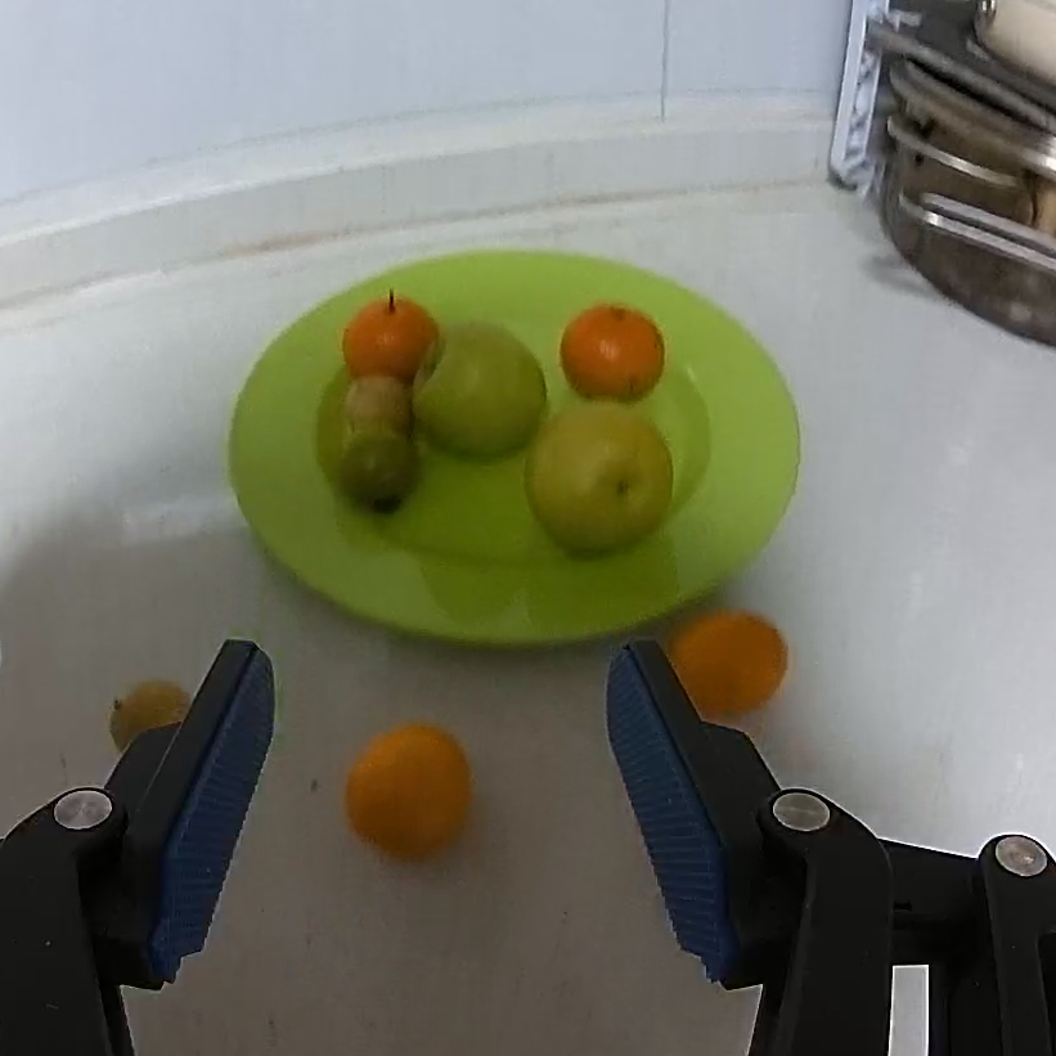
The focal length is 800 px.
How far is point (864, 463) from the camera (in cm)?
29.2
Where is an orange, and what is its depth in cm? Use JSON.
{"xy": [410, 781], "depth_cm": 18.8}
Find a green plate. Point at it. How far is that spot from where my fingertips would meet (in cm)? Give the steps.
Where the fingertips would meet: pixel (446, 662), depth ≈ 12.9 cm
Green plate: pixel (461, 566), depth ≈ 25.9 cm
Forward = object depth - fingertip depth = 25.9 - 12.9 = 13.0 cm
Right of the fingertips ≈ 0.6 cm
Down from the fingertips ≈ 0.4 cm
Total distance = √(forward² + right² + down²) = √(13.0² + 0.6² + 0.4²) = 13.0 cm
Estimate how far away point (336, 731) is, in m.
0.230
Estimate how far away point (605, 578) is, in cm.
24.7
